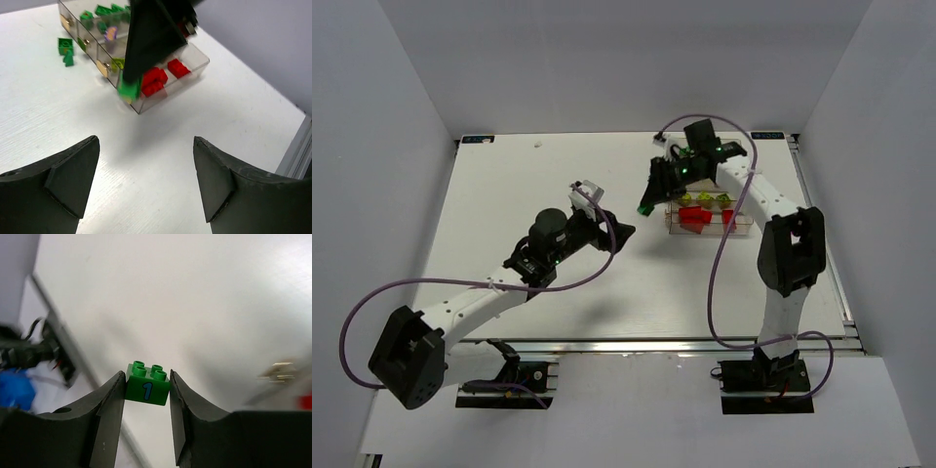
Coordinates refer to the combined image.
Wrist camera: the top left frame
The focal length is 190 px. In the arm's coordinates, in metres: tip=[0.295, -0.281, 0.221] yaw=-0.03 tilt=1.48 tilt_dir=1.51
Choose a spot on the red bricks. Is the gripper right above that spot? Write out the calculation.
Red bricks: pixel (154, 81)
Going straight down, the gripper lands at: (114, 196)
Error right in the picture ≈ 0.060 m
Error up in the picture ≈ 0.248 m
Picture right, in the arm's axes = (cos(yaw), sin(yaw)) = (cos(-0.03), sin(-0.03)) = (1.000, -0.030)
Picture up, in the arm's axes = (-sin(yaw), cos(yaw)) = (0.030, 1.000)
Move = error right * picture right + error up * picture up = 0.060 * (1.000, -0.030) + 0.248 * (0.030, 1.000) = (0.067, 0.246) m
Goal = tip + move = (0.295, -0.281) + (0.067, 0.246) = (0.362, -0.035) m
Distance to move = sqrt(0.067^2 + 0.246^2) = 0.255 m
Lined up (within 0.02 m)? 0.255 >= 0.02, so no
